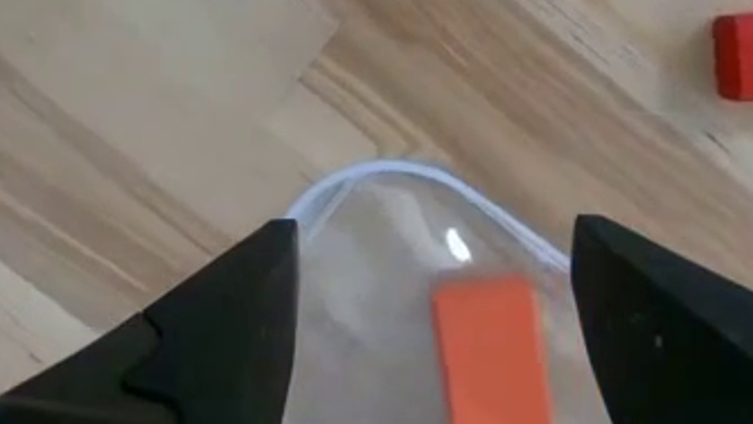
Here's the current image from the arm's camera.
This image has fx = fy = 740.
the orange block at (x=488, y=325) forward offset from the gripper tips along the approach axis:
0.09 metres
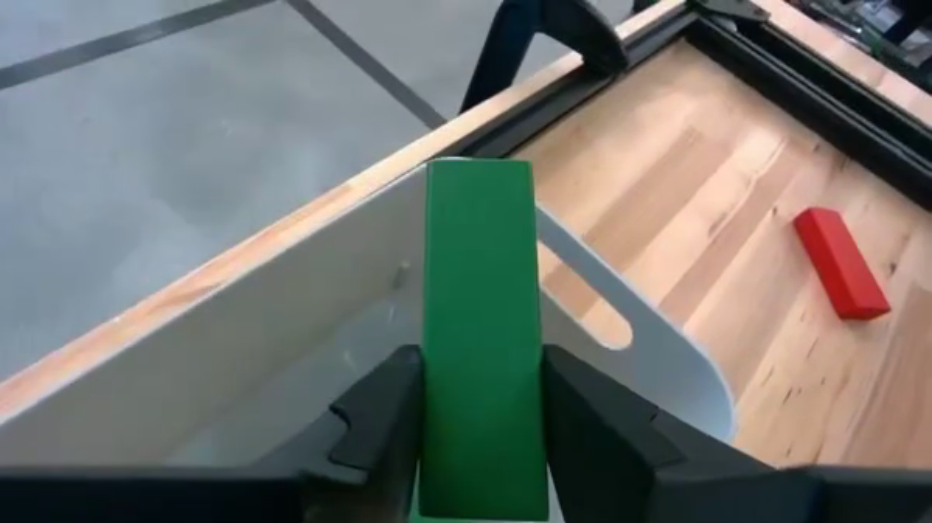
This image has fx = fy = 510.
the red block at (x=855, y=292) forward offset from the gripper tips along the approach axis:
0.19 metres
